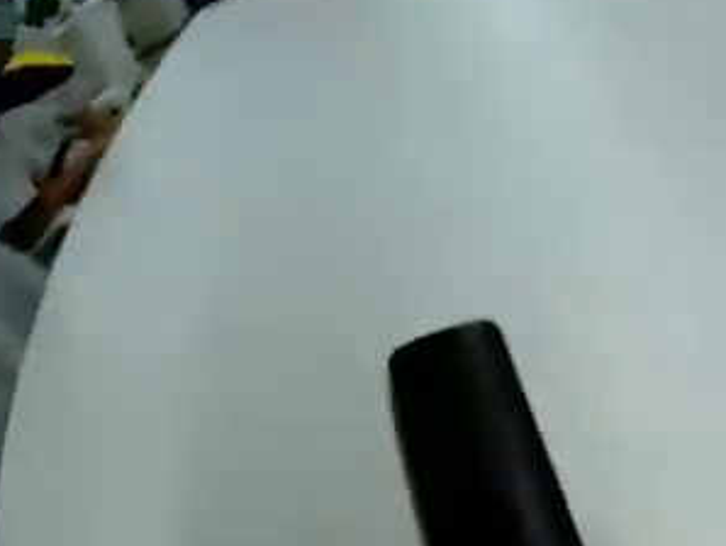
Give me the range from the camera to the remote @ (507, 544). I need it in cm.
11 centimeters
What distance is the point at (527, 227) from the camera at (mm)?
190 millimeters
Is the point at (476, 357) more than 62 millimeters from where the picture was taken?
yes
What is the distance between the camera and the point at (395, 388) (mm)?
157 millimeters
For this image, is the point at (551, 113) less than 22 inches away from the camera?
yes
